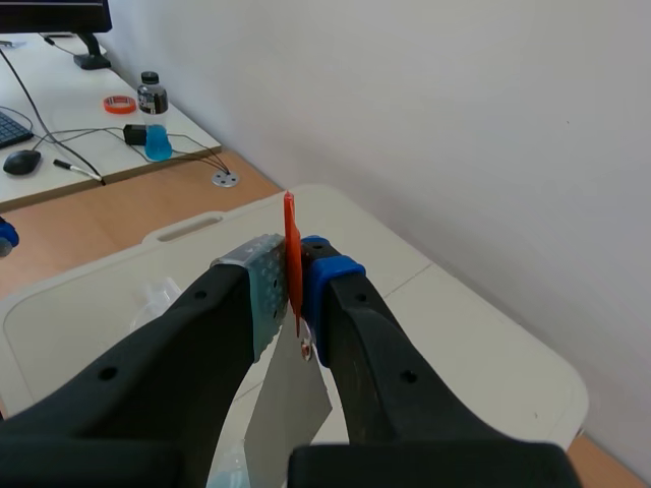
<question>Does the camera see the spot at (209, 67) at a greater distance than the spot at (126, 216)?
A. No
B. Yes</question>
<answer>B.</answer>
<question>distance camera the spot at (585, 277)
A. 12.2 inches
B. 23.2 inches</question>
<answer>B.</answer>
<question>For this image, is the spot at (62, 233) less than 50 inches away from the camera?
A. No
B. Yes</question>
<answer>B.</answer>
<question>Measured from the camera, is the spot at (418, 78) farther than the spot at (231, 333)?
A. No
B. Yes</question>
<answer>B.</answer>
